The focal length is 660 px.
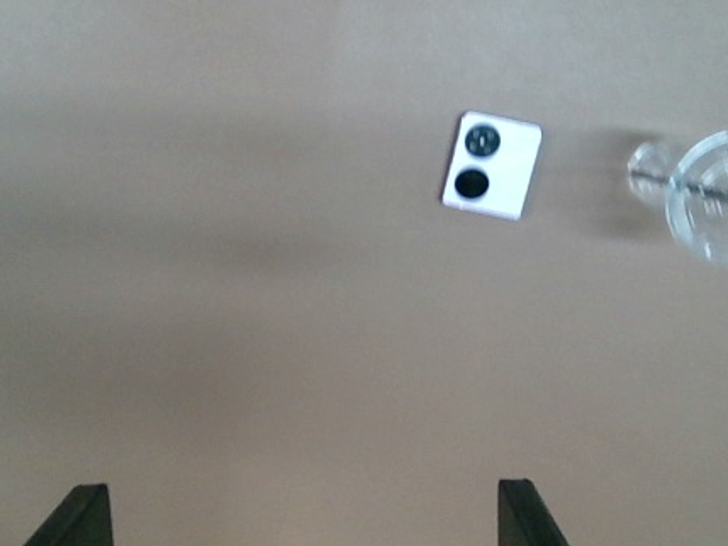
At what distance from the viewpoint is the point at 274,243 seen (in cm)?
64.4

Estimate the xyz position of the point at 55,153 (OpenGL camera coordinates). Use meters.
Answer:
(-0.301, 0.117, -0.627)

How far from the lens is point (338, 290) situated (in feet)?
2.148

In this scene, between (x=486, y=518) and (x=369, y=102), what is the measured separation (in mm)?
458

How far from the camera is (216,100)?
1.991ft

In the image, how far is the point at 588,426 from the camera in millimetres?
684

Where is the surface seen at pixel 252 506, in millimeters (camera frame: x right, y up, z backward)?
(-125, -259, -733)

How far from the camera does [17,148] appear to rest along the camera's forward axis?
24.72 inches

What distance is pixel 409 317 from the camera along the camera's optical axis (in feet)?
2.163

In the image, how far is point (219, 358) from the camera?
0.683m

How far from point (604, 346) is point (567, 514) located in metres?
0.196

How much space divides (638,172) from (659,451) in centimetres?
29.6

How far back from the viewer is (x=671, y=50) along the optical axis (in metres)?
0.575

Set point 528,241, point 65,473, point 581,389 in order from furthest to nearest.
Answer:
point 65,473 > point 581,389 > point 528,241

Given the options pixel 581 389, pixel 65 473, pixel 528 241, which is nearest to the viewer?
pixel 528 241

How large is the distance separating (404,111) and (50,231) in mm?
373

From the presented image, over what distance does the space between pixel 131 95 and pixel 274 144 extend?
142 mm

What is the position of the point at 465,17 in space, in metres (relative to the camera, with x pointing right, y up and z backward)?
(0.090, 0.226, -0.576)

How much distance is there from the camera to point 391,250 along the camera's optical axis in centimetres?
64.0

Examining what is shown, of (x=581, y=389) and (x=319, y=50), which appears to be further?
(x=581, y=389)

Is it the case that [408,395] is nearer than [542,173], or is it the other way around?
[542,173]

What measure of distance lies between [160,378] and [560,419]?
1.376 ft

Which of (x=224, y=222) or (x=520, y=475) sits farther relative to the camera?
(x=520, y=475)
